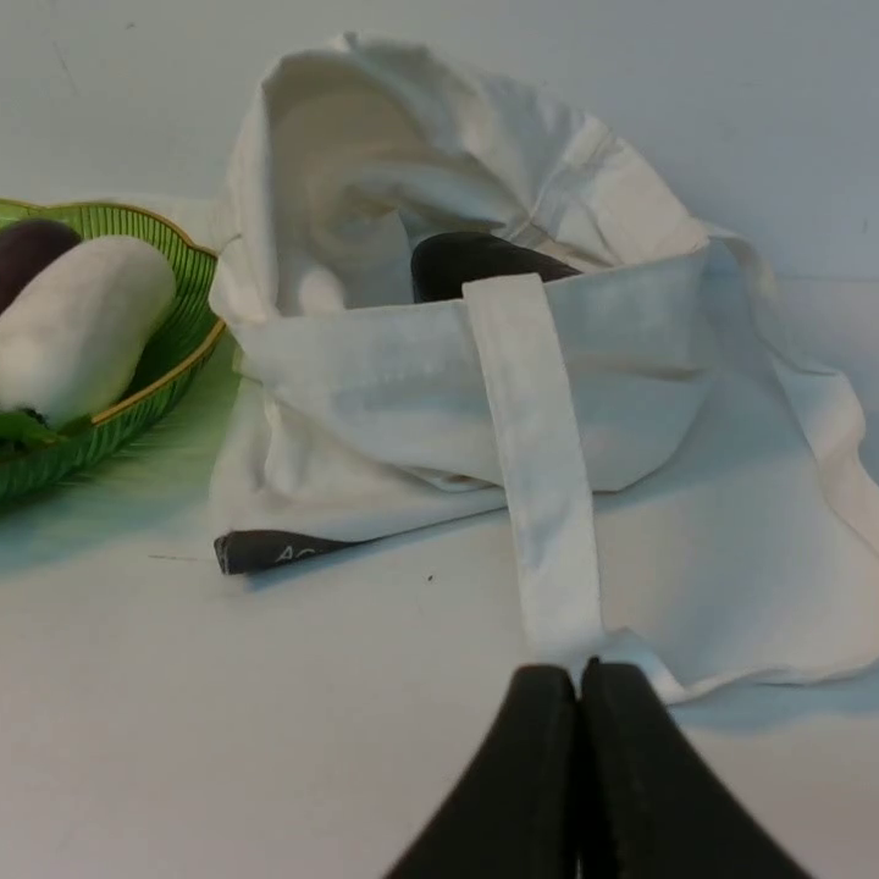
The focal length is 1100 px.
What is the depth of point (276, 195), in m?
0.406
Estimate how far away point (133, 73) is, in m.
0.538
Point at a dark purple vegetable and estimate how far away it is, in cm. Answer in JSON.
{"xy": [22, 248], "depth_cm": 44.0}
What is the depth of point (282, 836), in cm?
27.9
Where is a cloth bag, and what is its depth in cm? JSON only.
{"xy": [510, 398], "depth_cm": 31.7}
